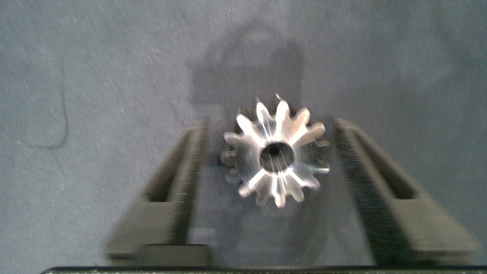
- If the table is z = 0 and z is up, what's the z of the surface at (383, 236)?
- About 7.2 cm.
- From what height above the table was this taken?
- About 13.7 cm.
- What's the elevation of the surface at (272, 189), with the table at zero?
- About 2.4 cm.
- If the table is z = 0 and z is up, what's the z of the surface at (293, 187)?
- About 2.4 cm.
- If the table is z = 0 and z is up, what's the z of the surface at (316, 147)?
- About 1.9 cm.
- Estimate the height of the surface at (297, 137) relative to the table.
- About 2.0 cm.
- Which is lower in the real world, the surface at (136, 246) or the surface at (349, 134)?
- The surface at (349, 134).
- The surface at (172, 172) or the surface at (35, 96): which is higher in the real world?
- The surface at (172, 172).
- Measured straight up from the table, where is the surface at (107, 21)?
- About 0.0 cm.
